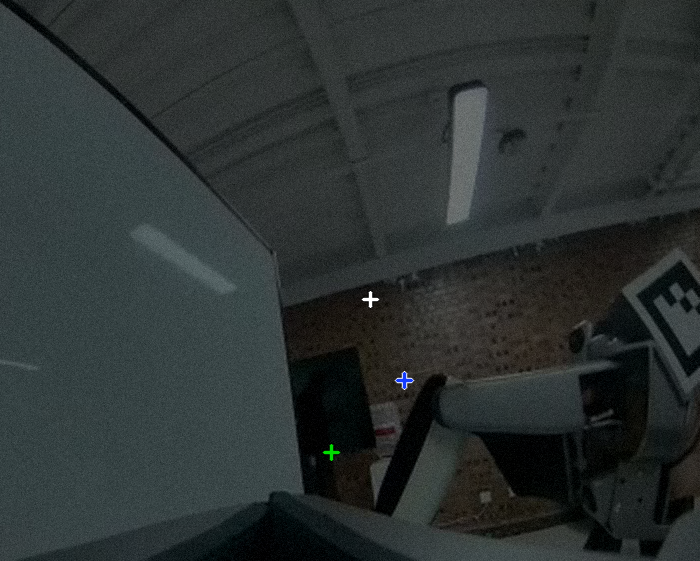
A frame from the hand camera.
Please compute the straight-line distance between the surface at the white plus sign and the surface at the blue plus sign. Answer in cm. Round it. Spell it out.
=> Eighty-five centimetres
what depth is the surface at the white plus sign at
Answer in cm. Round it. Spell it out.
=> Three hundred two centimetres
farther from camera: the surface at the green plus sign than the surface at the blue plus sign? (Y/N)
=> N
